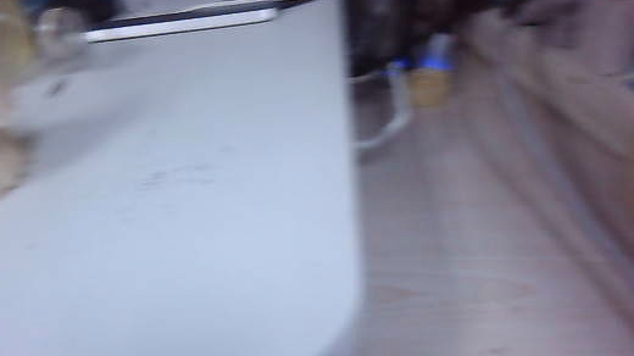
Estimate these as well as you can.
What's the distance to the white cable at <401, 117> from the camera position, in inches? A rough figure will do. 13 inches
